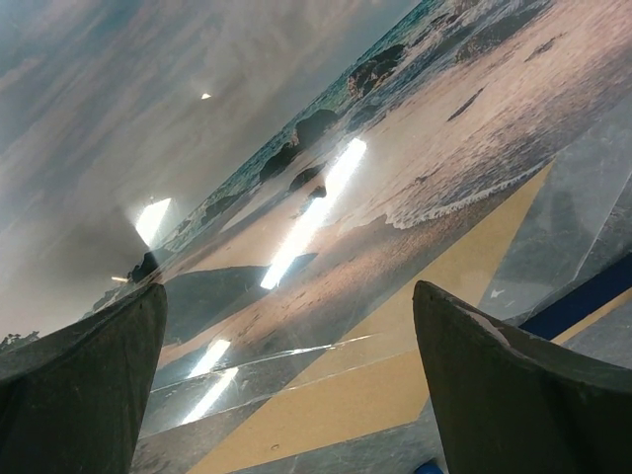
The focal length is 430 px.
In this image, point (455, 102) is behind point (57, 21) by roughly 6.6 cm.
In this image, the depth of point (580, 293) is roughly 30.9 cm.
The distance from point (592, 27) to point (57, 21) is 18.8 cm.
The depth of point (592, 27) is 17.2 cm.
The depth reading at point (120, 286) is 14.6 cm.
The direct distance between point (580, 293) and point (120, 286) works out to 30.3 cm.
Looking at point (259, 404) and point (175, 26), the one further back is point (259, 404).
